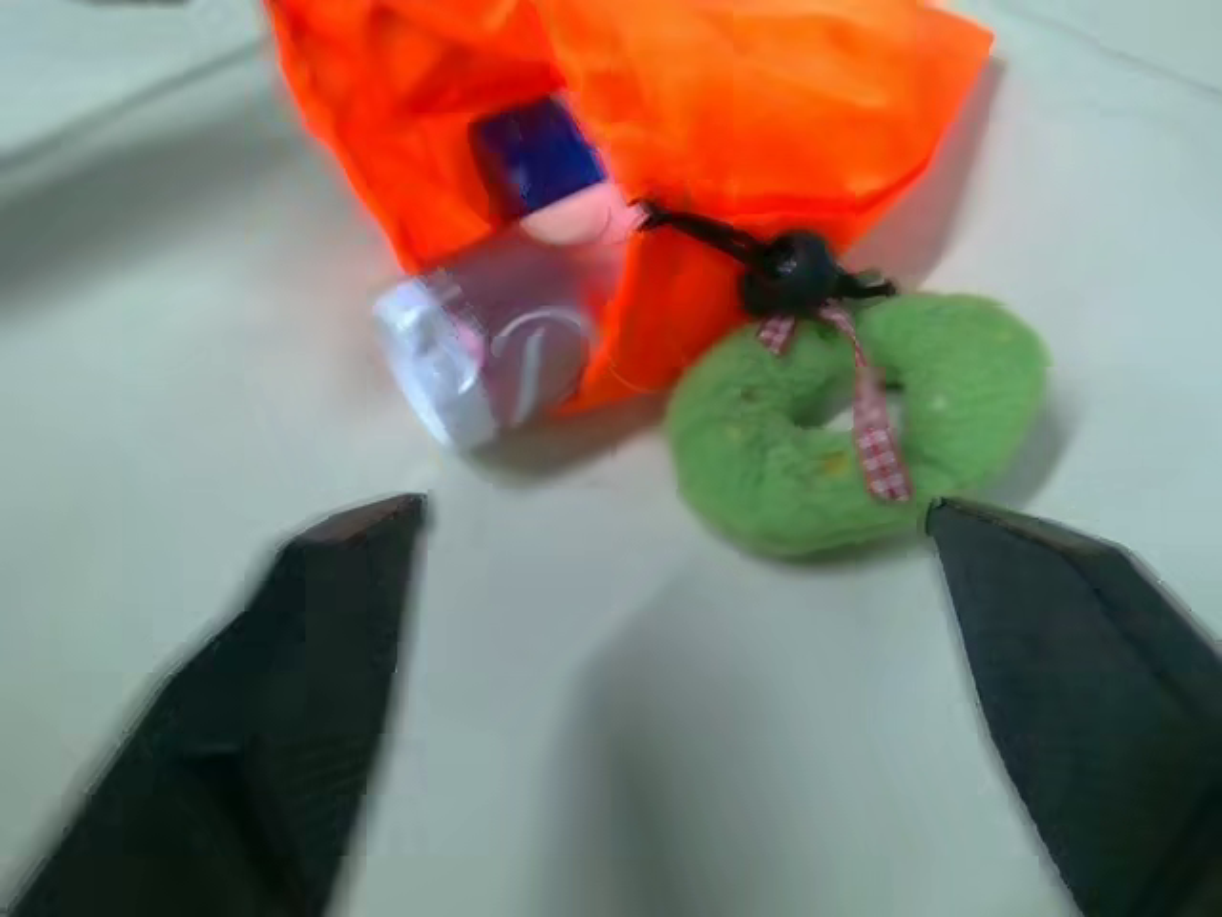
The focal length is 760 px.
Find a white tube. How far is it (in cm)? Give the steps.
Position in the image: (482, 348)
Opposite edges: (400, 385), (614, 279)
Span in pixels = sqrt((614 - 400)^2 + (385 - 279)^2) = 239 px
Real span ≈ 4.9 cm
Depth = focal length * real span / span in pixels = 760 * 4.9 / 239 = 15.6 cm
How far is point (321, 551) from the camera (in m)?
0.073
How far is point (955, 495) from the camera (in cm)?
14.3
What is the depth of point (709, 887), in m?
0.114
